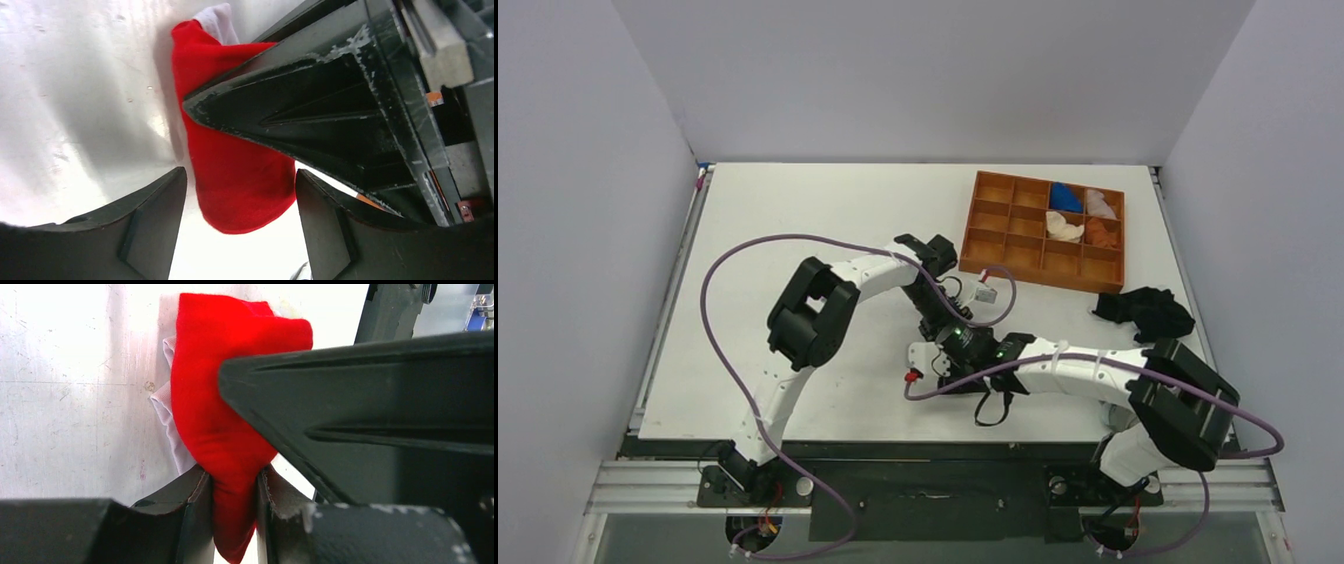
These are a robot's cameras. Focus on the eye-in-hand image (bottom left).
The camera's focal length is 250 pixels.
lens-to-underwear @ 221,418 distance (cm)	9.5
pixel 354,401 depth value (cm)	6.6
pixel 223,437–the underwear @ 221,418 distance (cm)	0.8
viewer distance to pixel 13,462 (cm)	8.7
dist pixel 354,401 to pixel 43,460 (cm)	11.0
pixel 144,517 distance from viewpoint (cm)	4.2
estimated depth of pixel 281,488 (cm)	8.8
